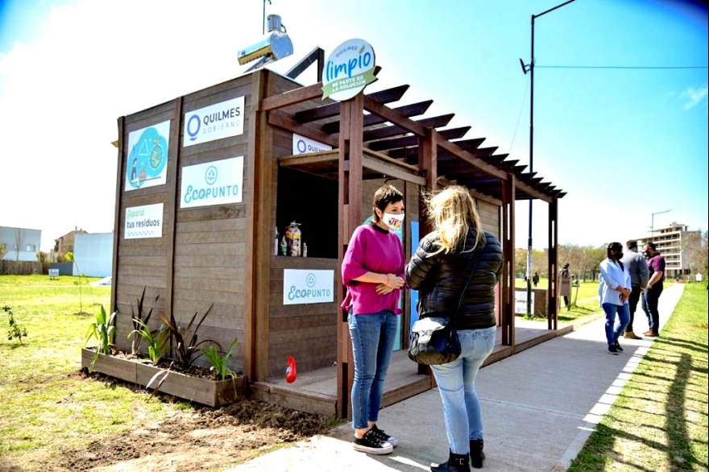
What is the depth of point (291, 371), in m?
4.38
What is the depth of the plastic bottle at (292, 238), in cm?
498.8
